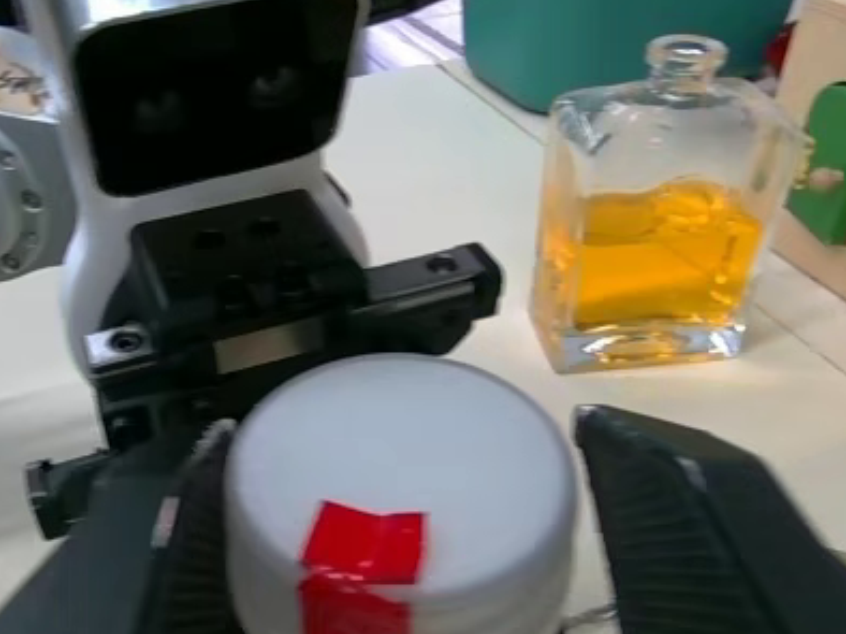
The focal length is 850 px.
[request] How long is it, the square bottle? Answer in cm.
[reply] 14
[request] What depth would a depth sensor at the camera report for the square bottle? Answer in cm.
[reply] 35
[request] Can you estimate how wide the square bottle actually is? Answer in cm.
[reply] 9
